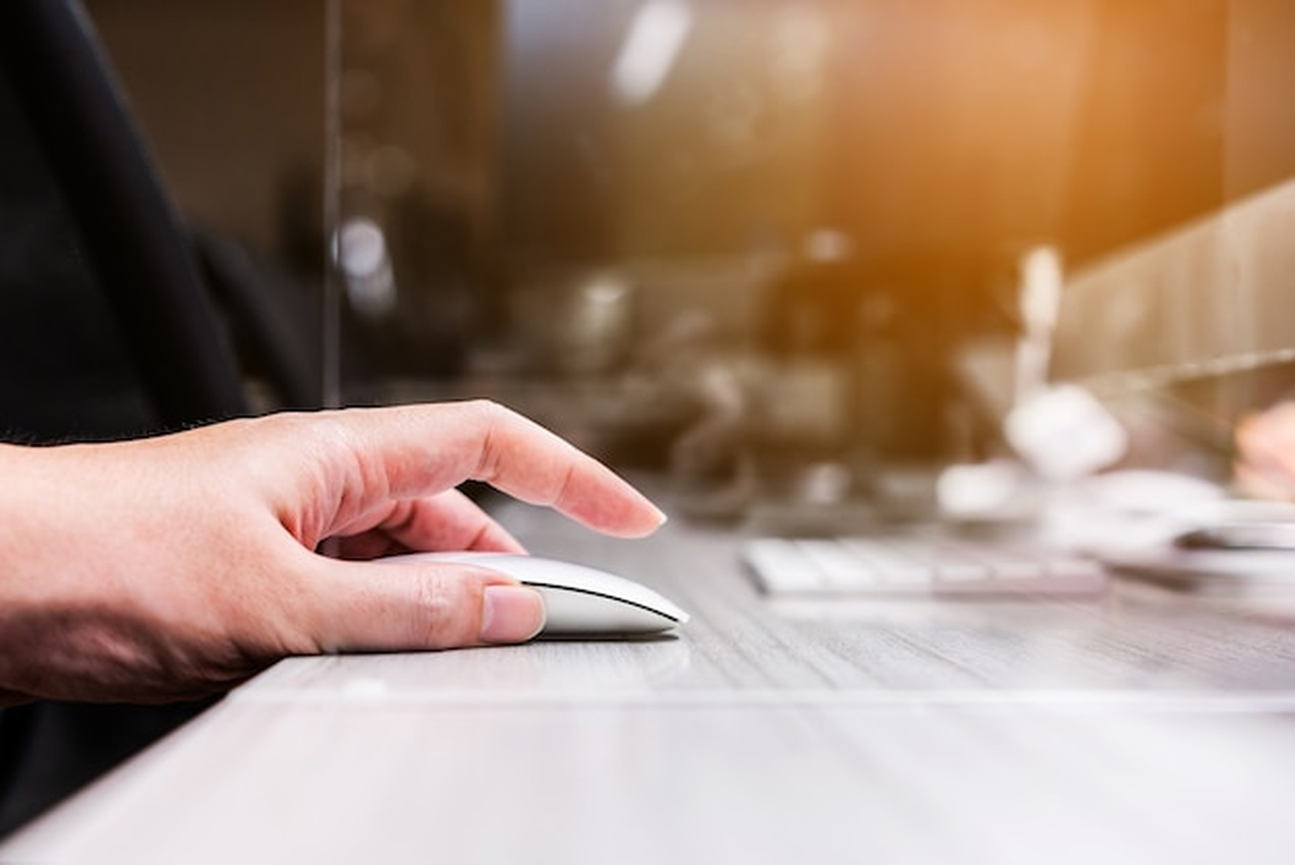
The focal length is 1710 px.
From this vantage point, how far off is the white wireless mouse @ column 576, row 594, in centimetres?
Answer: 54.1 centimetres
